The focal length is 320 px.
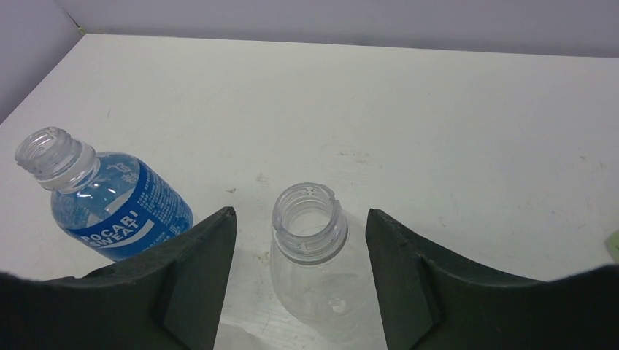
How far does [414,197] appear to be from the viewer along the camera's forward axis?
34.1 cm

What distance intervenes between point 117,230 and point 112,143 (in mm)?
321

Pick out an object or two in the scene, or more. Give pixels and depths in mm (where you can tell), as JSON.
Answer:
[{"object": "plain clear plastic bottle", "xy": [309, 281]}, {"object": "blue label", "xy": [116, 211], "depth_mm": 185}]

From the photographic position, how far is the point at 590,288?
0.037 m

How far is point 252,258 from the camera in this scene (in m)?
0.331

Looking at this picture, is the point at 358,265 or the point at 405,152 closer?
the point at 358,265

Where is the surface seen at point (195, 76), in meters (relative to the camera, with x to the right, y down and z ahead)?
(-0.179, -0.156, 0.504)

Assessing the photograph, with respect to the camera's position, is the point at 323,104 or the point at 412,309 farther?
the point at 323,104

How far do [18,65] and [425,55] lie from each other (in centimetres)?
67.0

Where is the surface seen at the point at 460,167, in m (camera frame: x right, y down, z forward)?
(0.172, -0.008, 0.352)

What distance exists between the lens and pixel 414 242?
3.94 inches

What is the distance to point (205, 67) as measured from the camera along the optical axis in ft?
1.681

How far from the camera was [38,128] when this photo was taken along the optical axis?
0.493m

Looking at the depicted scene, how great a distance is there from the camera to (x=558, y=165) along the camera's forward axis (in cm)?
33.6

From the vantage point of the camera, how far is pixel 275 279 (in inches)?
12.44

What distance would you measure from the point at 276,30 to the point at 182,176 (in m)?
0.284

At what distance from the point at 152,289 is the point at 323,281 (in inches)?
10.10

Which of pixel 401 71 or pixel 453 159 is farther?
pixel 401 71
